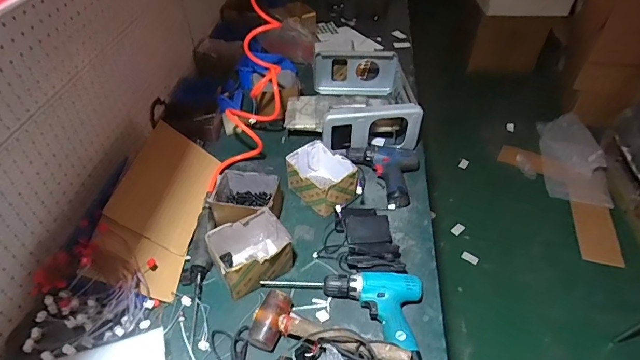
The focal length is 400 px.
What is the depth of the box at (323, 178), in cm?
95.6
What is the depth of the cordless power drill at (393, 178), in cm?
99.9
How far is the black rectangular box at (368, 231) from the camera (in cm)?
88.7
